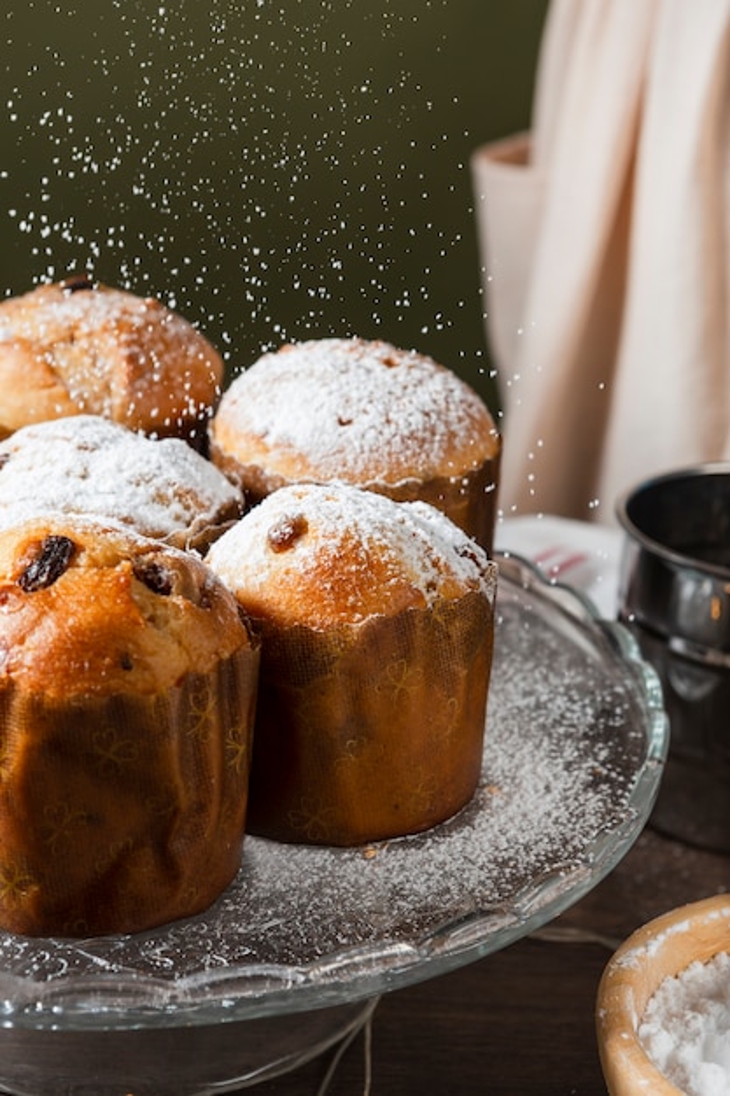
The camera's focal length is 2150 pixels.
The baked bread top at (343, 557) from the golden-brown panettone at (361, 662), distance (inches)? 1.1
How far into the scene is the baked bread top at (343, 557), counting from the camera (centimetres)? 55.3
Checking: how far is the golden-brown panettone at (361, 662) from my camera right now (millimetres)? 553
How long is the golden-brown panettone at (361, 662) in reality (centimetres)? 9.2
